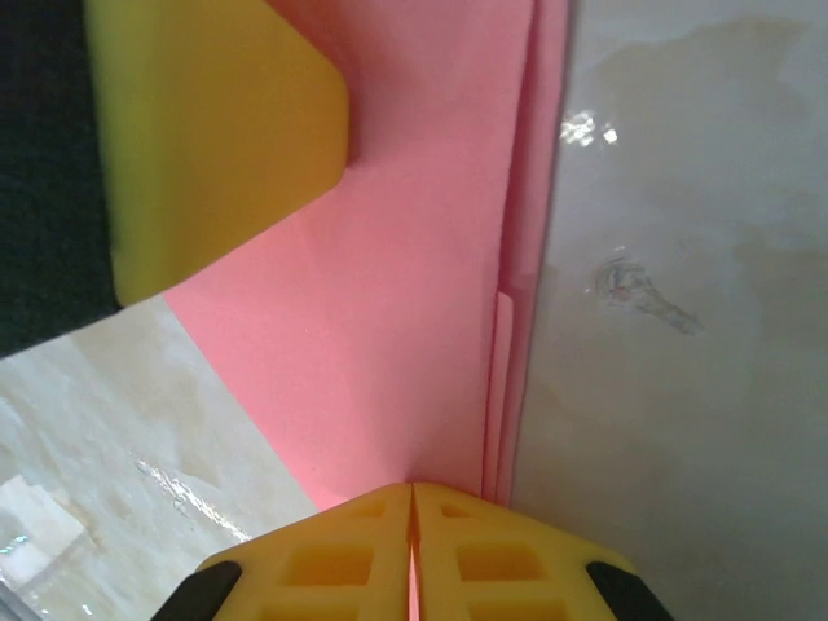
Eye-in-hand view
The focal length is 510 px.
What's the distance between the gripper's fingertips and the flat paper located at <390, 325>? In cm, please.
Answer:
3.6 cm
